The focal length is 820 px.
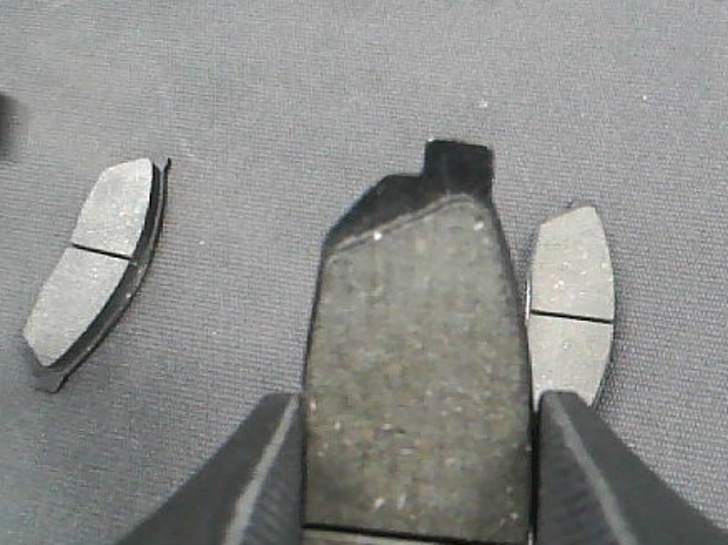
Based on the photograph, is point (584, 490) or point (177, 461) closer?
point (584, 490)

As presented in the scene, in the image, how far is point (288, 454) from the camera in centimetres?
10.3

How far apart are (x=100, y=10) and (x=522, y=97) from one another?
230mm

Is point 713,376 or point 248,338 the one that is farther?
point 248,338

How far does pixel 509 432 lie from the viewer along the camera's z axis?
0.365 ft

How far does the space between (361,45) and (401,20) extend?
2.4 centimetres

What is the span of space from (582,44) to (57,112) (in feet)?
0.852

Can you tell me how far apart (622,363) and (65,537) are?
230 mm

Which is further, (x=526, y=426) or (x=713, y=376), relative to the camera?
(x=713, y=376)

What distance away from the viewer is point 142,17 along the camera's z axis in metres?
0.439

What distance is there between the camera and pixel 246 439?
102 mm

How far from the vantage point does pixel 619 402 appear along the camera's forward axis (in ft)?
1.028

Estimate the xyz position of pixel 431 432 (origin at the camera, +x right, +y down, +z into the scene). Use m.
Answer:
(0.009, 0.022, 0.111)

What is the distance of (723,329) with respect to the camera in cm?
31.5

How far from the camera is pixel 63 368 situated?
0.364 m

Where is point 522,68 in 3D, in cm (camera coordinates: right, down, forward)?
(7.4, -9.5, 38.0)

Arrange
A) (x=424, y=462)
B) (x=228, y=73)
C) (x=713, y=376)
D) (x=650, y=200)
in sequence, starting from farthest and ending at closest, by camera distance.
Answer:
1. (x=228, y=73)
2. (x=650, y=200)
3. (x=713, y=376)
4. (x=424, y=462)

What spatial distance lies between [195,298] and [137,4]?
6.91 inches

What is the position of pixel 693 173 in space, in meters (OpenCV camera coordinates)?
(0.140, -0.042, 0.342)

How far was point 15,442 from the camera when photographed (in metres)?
0.362

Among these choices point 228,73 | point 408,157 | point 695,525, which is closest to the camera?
point 695,525

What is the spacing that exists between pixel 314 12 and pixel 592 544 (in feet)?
1.216

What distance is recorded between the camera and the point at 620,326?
0.324 meters
